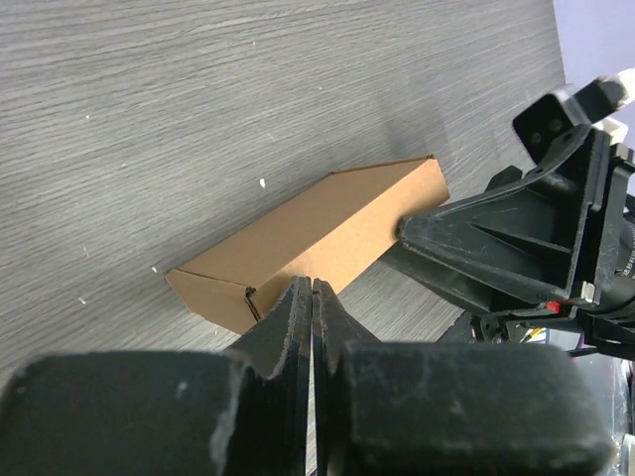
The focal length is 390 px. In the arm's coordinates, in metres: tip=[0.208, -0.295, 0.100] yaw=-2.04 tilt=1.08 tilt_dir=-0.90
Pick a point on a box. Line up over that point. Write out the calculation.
Box: pixel (324, 235)
Where the gripper would land: (215, 278)
Gap right in the picture ≈ 0.013 m
Gap up in the picture ≈ 0.021 m
Picture right, in the arm's axes = (cos(yaw), sin(yaw)) = (cos(-2.04), sin(-2.04)) = (-0.452, -0.892)
Picture up, in the arm's axes = (-sin(yaw), cos(yaw)) = (0.892, -0.452)
Move = gap right * picture right + gap up * picture up = 0.013 * (-0.452, -0.892) + 0.021 * (0.892, -0.452) = (0.013, -0.021) m
Target = tip + move = (0.208, -0.295) + (0.013, -0.021) = (0.221, -0.316) m
Length of the move = sqrt(0.013^2 + (-0.021)^2) = 0.025 m
Lined up already (within 0.02 m)? 0.025 >= 0.02, so no
